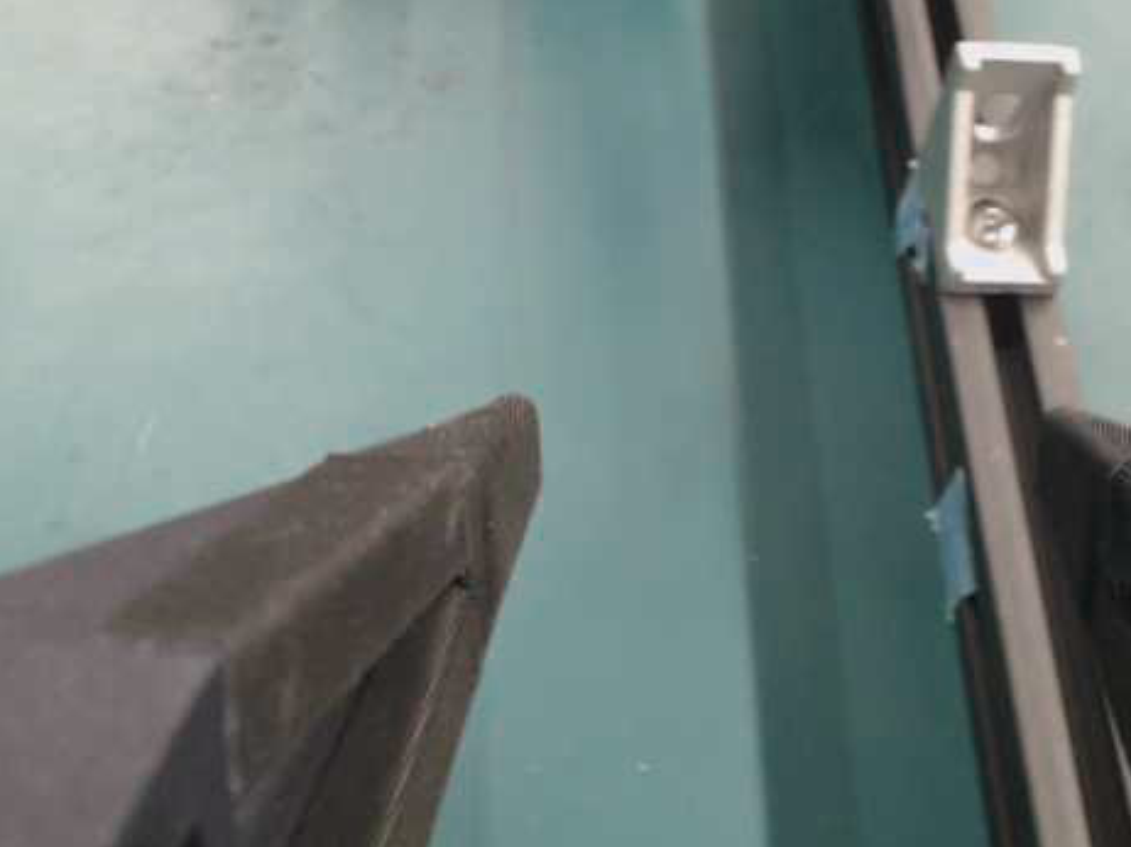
<question>Looking at the bracket, how wide is it?</question>
<answer>26 mm</answer>
<question>Give me the range from the camera to the bracket.</question>
<answer>252 mm</answer>
<question>How long does the bracket measure from end to end?</question>
<answer>38 mm</answer>
